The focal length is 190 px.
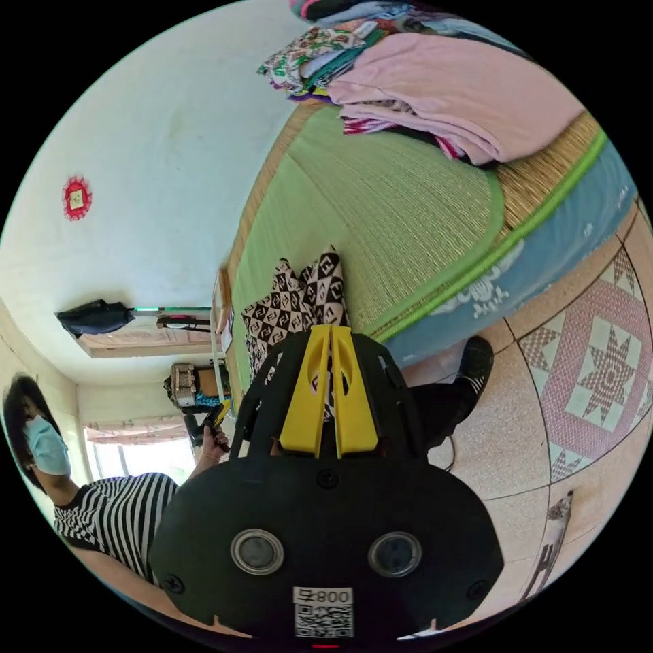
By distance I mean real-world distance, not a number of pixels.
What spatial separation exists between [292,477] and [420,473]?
37 millimetres

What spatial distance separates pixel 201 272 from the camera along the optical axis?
88.7cm

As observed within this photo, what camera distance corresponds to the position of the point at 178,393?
165.9 cm

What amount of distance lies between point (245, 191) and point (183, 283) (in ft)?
2.144

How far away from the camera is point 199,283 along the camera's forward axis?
0.954 m

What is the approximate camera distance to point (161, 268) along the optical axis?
0.739 metres

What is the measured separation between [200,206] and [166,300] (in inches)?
27.39

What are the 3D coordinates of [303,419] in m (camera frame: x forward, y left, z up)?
(0.067, 0.009, -0.032)

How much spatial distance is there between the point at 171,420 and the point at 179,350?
1.176m

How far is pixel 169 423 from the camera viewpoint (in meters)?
1.884

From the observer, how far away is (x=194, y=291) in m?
0.989

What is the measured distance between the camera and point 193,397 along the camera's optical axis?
1.753 meters

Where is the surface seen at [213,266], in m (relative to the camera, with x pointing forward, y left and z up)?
(0.890, 0.621, 0.351)

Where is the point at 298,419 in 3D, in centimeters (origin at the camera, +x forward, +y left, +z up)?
(6.6, 1.1, -3.2)

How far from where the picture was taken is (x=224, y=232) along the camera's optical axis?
739 mm

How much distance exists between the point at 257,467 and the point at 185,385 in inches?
93.82

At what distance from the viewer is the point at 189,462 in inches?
74.69

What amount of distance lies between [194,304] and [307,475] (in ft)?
4.552
